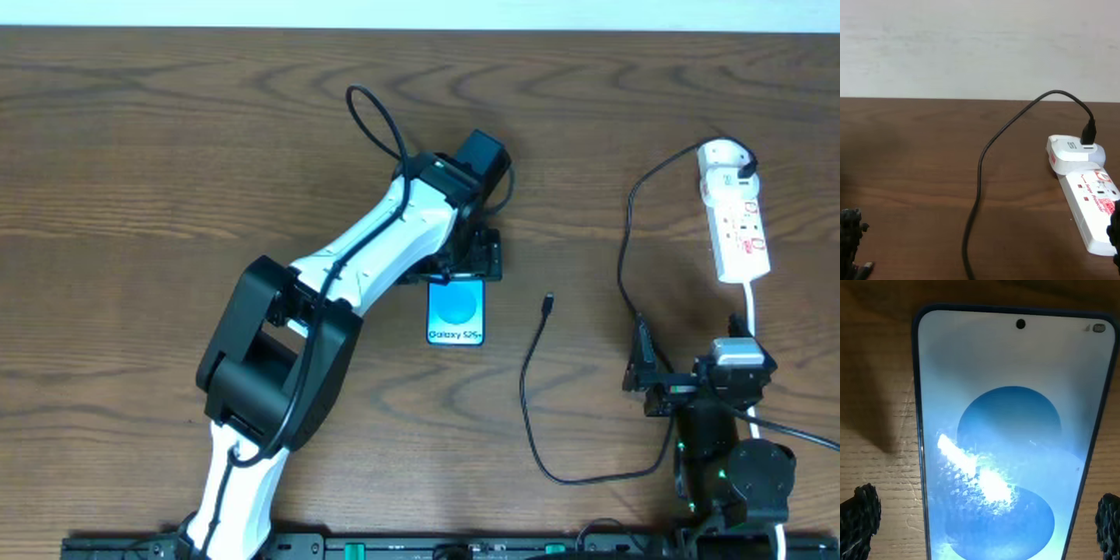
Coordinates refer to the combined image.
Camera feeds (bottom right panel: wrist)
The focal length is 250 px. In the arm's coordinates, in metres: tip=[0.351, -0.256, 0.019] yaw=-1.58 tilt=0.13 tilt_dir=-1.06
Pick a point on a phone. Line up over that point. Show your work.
Phone: pixel (1009, 435)
Spot straight below the gripper: (980, 477)
Gap right in the image ≈ 0.012 m
Gap up in the image ≈ 0.021 m
Image right, in the arm's axes = (cos(yaw), sin(yaw)) = (cos(-1.58), sin(-1.58)) = (-0.009, -1.000)
Image up, in the arm's axes = (-sin(yaw), cos(yaw)) = (1.000, -0.009)
Move = gap right * image right + gap up * image up = 0.012 * (-0.009, -1.000) + 0.021 * (1.000, -0.009) = (0.021, -0.012) m
Goal = tip + move = (0.351, -0.256) + (0.021, -0.012) = (0.372, -0.268) m
Distance to move = sqrt(0.021^2 + (-0.012)^2) = 0.024 m
Already lined up (within 0.02 m)? 0.024 >= 0.02, so no
